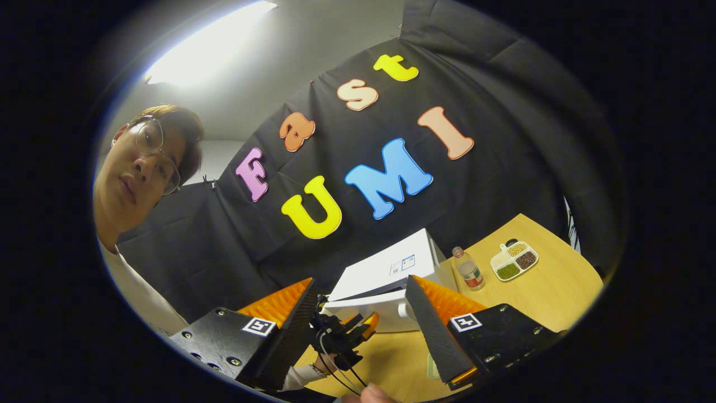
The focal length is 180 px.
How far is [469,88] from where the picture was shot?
57.4 centimetres

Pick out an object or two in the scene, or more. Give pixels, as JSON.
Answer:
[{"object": "divided dish", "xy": [514, 260]}]

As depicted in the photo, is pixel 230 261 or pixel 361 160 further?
pixel 230 261

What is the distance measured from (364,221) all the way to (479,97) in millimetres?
930

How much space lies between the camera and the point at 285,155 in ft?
3.008

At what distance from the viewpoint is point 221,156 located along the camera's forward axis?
1.707m

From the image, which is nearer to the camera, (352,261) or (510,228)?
(510,228)

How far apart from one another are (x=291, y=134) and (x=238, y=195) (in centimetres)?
59.1

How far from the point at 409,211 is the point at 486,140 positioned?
1.776 feet

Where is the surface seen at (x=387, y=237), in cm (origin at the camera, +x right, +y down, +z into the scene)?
(13.5, 17.3, 83.0)

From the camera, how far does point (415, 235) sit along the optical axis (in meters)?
0.622

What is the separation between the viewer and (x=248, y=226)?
1032mm

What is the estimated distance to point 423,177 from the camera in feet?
2.450

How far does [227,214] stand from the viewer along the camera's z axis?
107.3 cm

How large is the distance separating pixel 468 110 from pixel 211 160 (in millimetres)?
2501

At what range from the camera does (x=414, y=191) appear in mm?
766

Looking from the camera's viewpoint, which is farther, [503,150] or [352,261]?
[352,261]

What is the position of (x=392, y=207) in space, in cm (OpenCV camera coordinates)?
(15.4, 1.0, 80.3)
